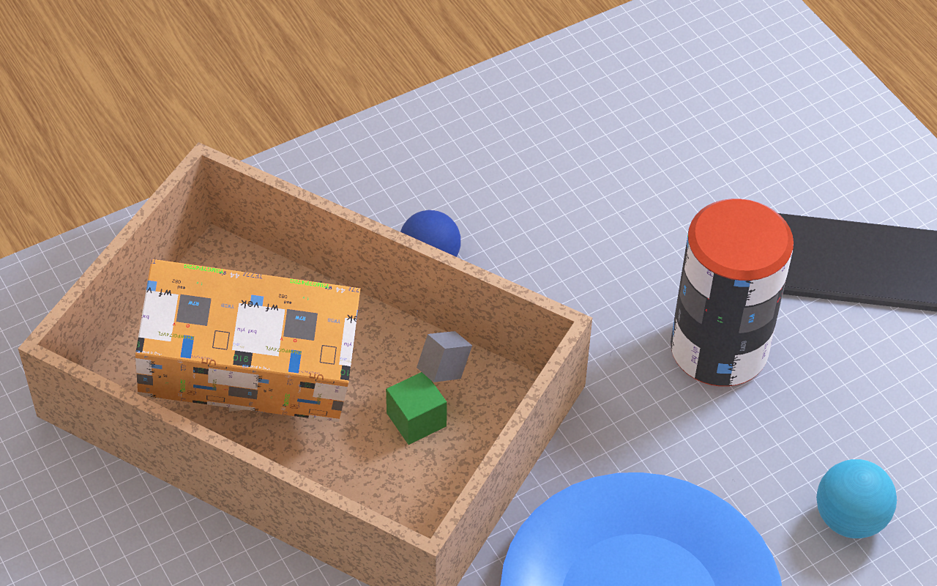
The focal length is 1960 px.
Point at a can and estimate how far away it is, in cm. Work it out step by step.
Pixel: (730, 291)
Endpoints: (680, 284), (780, 300)
Size in pixels = √((780 − 680)² + (300 − 284)²) = 101 px
Physical size ≈ 6.4 cm
Distance from the camera = focal length × physical size ÷ size in pixels = 1960 × 6.4 ÷ 101 = 124.2 cm
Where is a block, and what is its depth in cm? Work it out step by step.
Pixel: (416, 407)
Endpoints: (403, 380), (429, 433)
Size in pixels = √((429 − 403)² + (433 − 380)²) = 59 px
Physical size ≈ 3.9 cm
Distance from the camera = focal length × physical size ÷ size in pixels = 1960 × 3.9 ÷ 59 = 129.6 cm
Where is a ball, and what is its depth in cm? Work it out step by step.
Pixel: (856, 498)
Endpoints: (816, 498), (896, 498)
Size in pixels = 896 − 816 = 80 px
Physical size ≈ 4.8 cm
Distance from the camera = focal length × physical size ÷ size in pixels = 1960 × 4.8 ÷ 80 = 117.6 cm
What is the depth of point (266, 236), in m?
1.357
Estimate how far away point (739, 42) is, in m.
1.504
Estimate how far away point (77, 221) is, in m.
2.227
